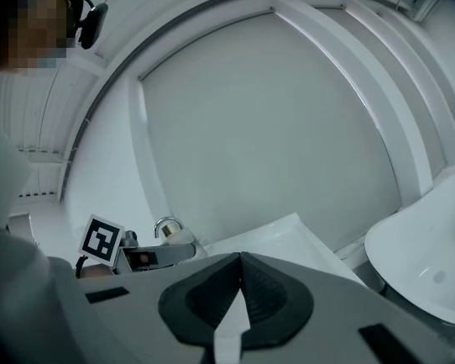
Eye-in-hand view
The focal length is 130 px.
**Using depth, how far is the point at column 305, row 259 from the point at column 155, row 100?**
145cm

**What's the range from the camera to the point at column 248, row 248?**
49cm

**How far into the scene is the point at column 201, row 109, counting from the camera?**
82cm

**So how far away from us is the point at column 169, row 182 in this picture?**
89cm

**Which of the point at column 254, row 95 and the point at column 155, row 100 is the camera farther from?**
The point at column 155, row 100

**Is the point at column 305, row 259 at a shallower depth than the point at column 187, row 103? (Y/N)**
Y

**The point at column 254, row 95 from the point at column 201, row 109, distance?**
37cm

